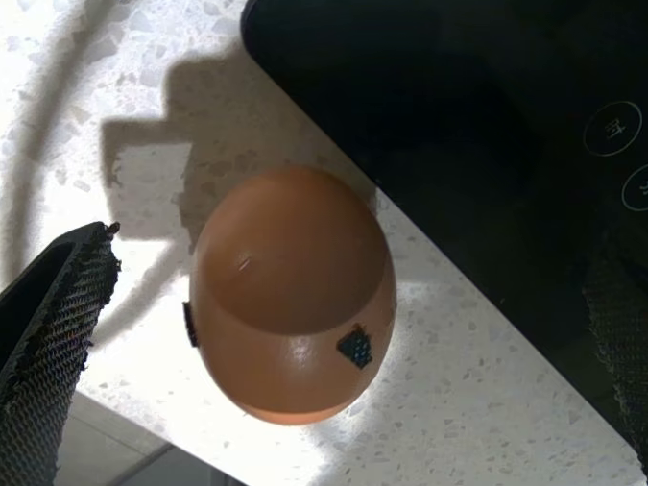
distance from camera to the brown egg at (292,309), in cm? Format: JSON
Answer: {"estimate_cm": 11.5}
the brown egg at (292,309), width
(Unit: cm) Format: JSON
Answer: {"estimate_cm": 4.0}
